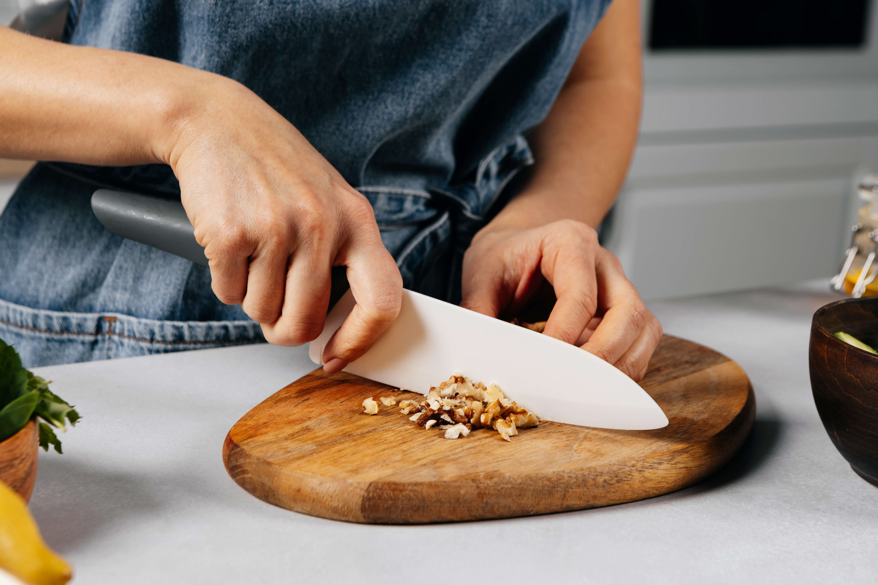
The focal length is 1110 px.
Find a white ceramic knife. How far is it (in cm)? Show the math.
Position in the image: (434, 339)
Edge pixels: (91, 202), (666, 422)
Size in the image = sqrt((666 - 91)^2 + (422 - 202)^2) = 616 px
Real size: about 28.5 cm
Distance = focal length * real size / size in the image = 1110 * 28.5 / 616 = 51.4 cm
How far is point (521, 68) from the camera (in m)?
0.705
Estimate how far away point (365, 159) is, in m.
0.647
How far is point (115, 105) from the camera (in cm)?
49.4
